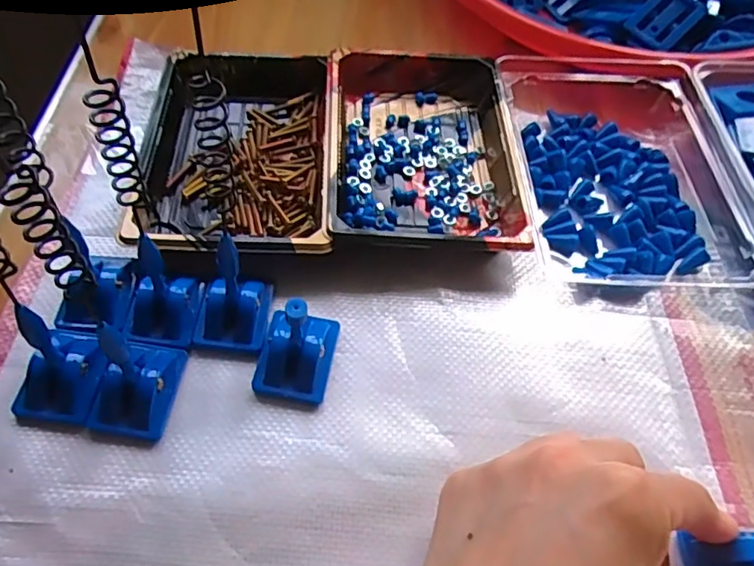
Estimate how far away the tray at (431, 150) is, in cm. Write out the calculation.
Edges: (327, 174), (522, 175)
Real size: about 11.7 cm
Size in pixels = sqrt((522 - 327)^2 + (175 - 174)^2) = 195 px
Focal length: about 580 px
Depth = focal length * real size / size in pixels = 580 * 11.7 / 195 = 34.8 cm
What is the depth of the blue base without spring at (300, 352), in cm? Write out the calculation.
Edges: (302, 298), (277, 398)
Real size: about 4.8 cm
Size in pixels = sqrt((302 - 277)^2 + (398 - 298)^2) = 103 px
Depth = focal length * real size / size in pixels = 580 * 4.8 / 103 = 27.0 cm
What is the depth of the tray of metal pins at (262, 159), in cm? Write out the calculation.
Edges: (244, 55), (245, 251)
Real size: about 11.7 cm
Size in pixels = sqrt((245 - 244)^2 + (251 - 55)^2) = 196 px
Depth = focal length * real size / size in pixels = 580 * 11.7 / 196 = 34.6 cm
